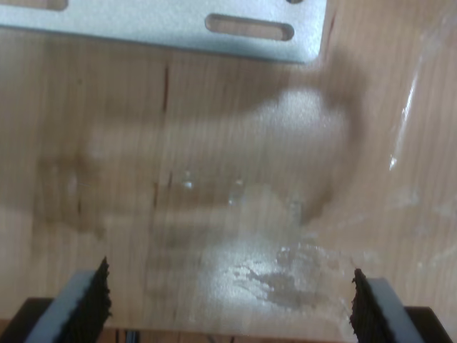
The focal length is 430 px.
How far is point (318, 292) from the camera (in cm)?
19.5
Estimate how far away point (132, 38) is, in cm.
15.9
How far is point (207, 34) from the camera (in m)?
0.160
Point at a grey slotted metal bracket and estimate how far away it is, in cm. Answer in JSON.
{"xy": [215, 29], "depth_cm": 16.4}
